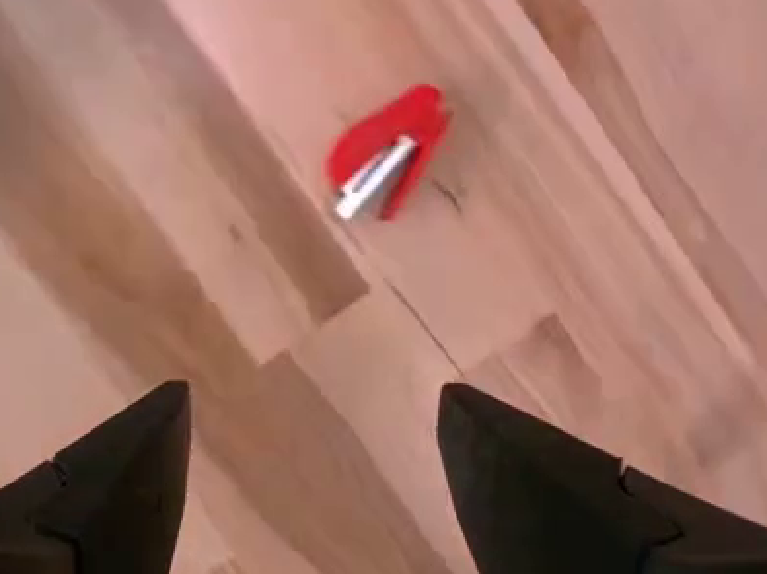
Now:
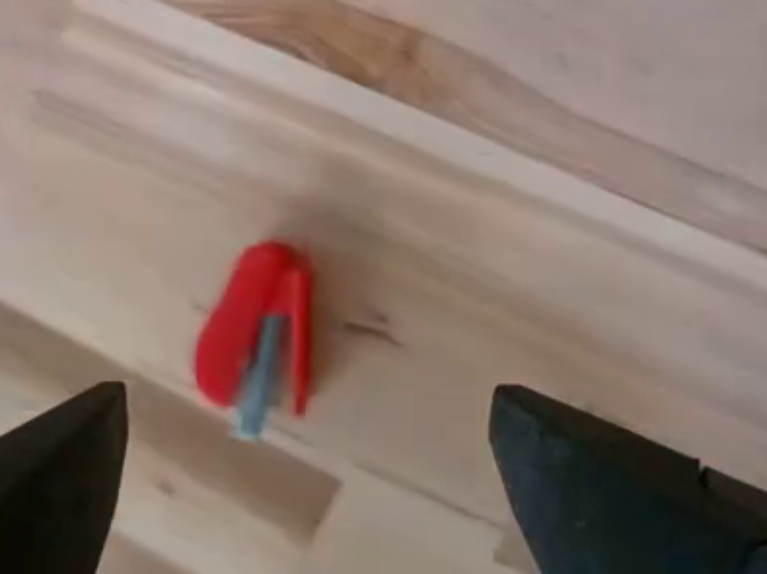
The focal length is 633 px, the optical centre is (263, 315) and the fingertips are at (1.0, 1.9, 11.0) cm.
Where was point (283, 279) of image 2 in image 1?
[428, 123]
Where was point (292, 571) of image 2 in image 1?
[294, 342]
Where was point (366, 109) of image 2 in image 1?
[533, 53]
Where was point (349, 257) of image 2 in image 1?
[465, 139]
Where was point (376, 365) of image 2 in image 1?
[438, 221]
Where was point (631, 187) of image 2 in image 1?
[656, 195]
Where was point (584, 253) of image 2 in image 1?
[609, 222]
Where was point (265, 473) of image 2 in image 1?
[317, 258]
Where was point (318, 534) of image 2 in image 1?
[329, 322]
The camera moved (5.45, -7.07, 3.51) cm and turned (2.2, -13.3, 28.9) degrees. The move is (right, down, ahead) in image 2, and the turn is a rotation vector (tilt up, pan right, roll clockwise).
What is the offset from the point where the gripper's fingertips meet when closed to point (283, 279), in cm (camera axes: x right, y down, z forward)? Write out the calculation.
In image 1: (428, 123)
Lens distortion: small
Without the rotation = (428, 123) rotated by (-2.2, 13.3, -28.9) degrees = (469, 39)
Parallax in y = 39 − 279 = -240 px
Pixels from centre = 39 − 315 = -276 px
Depth = (focal length × move down − pixels from centre × move ahead) ÷ parallax = (633 × (-7.07) − (-276) × 3.51) ÷ (-240) = (-4475.31 − (-968.76)) ÷ (-240) = -3506.55 ÷ (-240) = 14.6 cm
Right of the camera = (x − centre x) × depth ÷ focal length = (283 − 263) × 14.6 ÷ 633 = 0.5 cm
Down from the camera = (y − centre y) × depth ÷ focal length = (279 − 315) × 14.6 ÷ 633 = -0.8 cm
Offset = (right, down, depth) − fingertips = (0.5, -0.8, 14.6) − (1.0, 1.9, 11.0) = (-0.5, -2.7, 3.6) cm
If I closed now, would that point be between the fingertips? no
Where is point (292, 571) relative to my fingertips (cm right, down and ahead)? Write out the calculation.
In image 1: (294, 342)
Lens distortion: small
Without the rotation = (294, 342) rotated by (-2.2, 13.3, -28.9) degrees = (456, 310)
Parallax in y = 310 − 571 = -261 px
Pixels from centre = 310 − 315 = -5 px
Depth = (focal length × move down − pixels from centre × move ahead) ÷ parallax = (633 × (-7.07) − (-5) × 3.51) ÷ (-261) = (-4475.31 − (-17.55)) ÷ (-261) = -4457.76 ÷ (-261) = 17.1 cm
Right of the camera = (x − centre x) × depth ÷ focal length = (292 − 263) × 17.1 ÷ 633 = 0.8 cm
Down from the camera = (y − centre y) × depth ÷ focal length = (571 − 315) × 17.1 ÷ 633 = 6.9 cm
Offset = (right, down, depth) − fingertips = (0.8, 6.9, 17.1) − (1.0, 1.9, 11.0) = (-0.2, 5.0, 6.1) cm
If I closed now, would that point be between the fingertips? no
